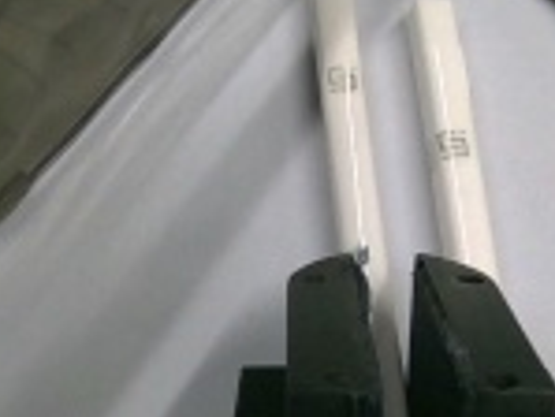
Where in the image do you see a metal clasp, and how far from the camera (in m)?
no metal clasp in this image
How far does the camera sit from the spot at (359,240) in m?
0.107 m
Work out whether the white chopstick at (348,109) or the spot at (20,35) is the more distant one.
the white chopstick at (348,109)
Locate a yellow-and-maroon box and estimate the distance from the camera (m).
not in the image
